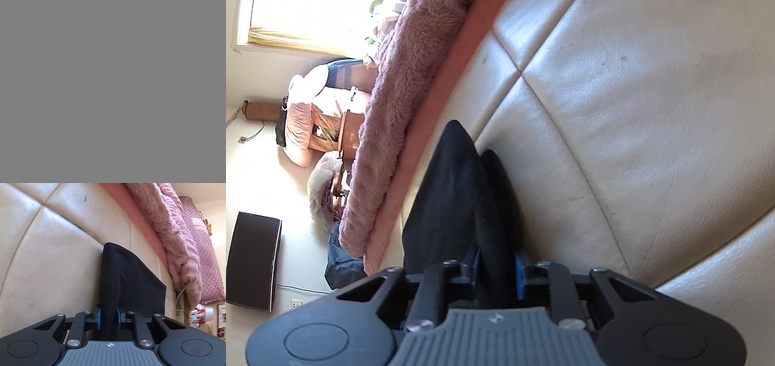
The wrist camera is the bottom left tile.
- From this vantage point, how far off is the cream leather cushion at (47, 270) (centimetres)? Roughly is fine. Write numbers in words.
- Eleven centimetres
- The spot at pixel (44, 204) is how far from the camera (centimetres)? Roughly is fine. Write numbers in words.
- Twelve centimetres
- Depth estimate for the black pants at (133, 280), please. (in centimetres) Roughly is fine. Write numbers in words.
- Twenty centimetres
